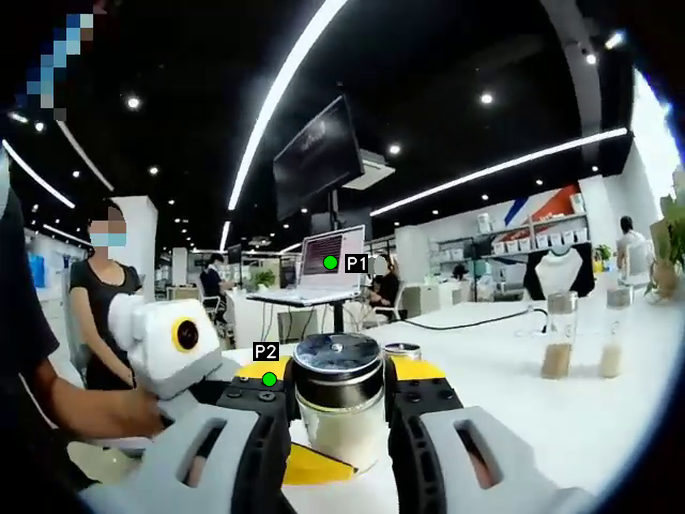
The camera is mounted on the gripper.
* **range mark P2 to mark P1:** 0.81 metres.
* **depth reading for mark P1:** 0.89 metres.
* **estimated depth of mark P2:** 0.08 metres.
